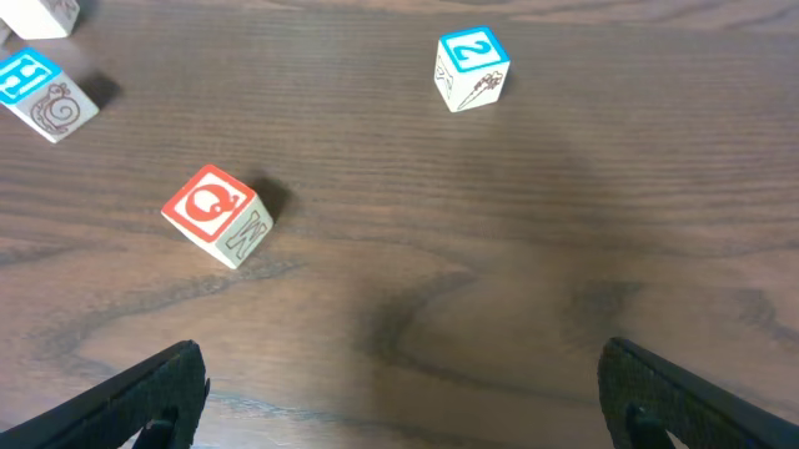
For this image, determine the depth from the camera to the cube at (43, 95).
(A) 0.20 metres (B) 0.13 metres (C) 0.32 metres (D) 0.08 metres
A
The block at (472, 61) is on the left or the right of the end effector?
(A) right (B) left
A
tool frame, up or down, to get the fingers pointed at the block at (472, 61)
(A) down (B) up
B
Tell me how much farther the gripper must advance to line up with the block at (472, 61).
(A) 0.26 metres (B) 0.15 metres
B
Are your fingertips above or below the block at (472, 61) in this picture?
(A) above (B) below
B
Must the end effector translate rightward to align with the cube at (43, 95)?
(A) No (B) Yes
A
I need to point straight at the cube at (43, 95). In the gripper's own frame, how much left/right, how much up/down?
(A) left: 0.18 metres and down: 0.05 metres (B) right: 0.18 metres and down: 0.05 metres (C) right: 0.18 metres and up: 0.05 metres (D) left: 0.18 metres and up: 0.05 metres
D
